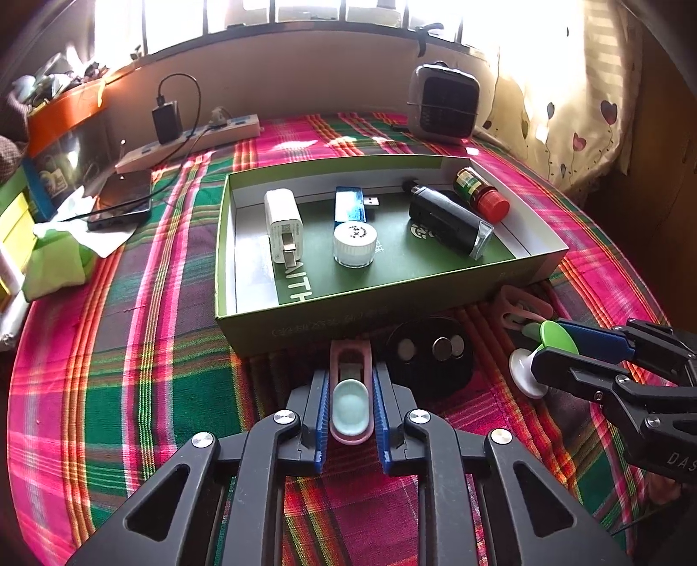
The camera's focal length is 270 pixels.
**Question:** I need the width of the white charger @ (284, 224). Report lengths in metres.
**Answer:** About 0.021 metres across.

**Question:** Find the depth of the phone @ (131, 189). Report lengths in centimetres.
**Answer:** Looks like 22.2 centimetres.

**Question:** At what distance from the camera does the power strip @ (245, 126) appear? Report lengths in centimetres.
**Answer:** 33.1 centimetres from the camera.

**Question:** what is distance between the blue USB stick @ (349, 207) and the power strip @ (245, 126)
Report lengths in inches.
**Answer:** 11.4 inches or so.

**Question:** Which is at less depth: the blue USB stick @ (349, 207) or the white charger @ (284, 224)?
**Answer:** The white charger is closer to the camera.

